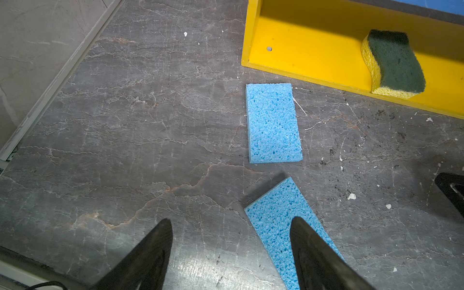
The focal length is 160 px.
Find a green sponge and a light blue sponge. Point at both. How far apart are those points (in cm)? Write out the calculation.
Green sponge: at (394, 65), depth ≈ 26.1 cm
Light blue sponge: at (274, 143), depth ≈ 23.9 cm
Difference across the image ≈ 23.1 cm
Depth difference = 26.1 - 23.9 = 2.2 cm
Total distance = √(difference across the image² + depth difference²) = √(23.1² + 2.2²) = 23.2 cm
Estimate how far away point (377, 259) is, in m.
0.210
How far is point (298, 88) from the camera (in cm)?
28.3
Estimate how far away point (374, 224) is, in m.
0.223
